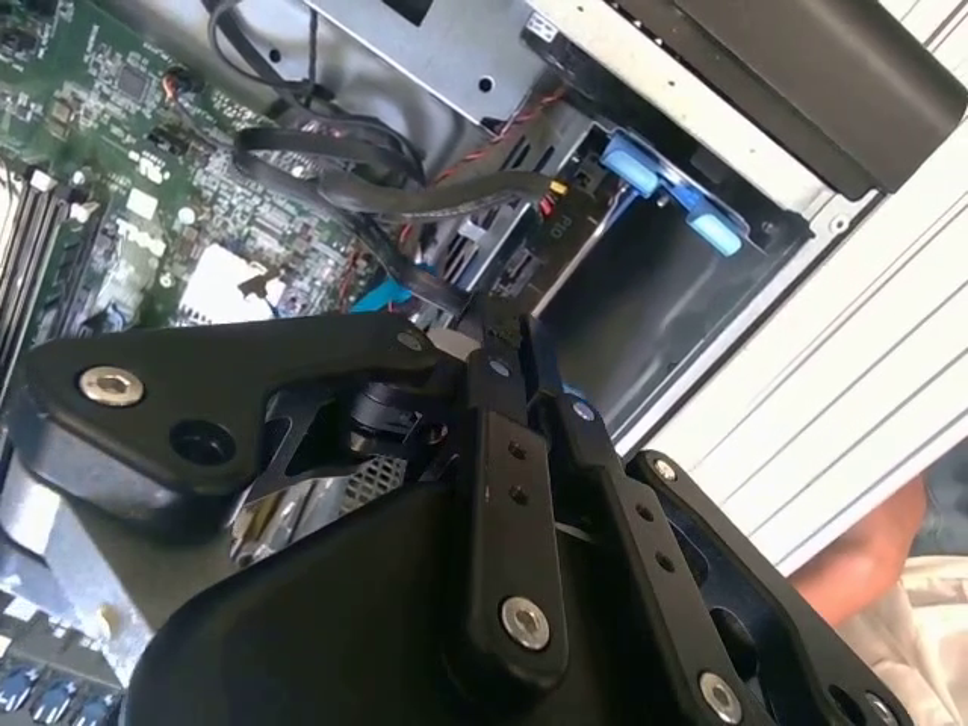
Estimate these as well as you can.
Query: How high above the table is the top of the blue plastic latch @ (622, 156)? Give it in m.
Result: Its top is 0.154 m up.
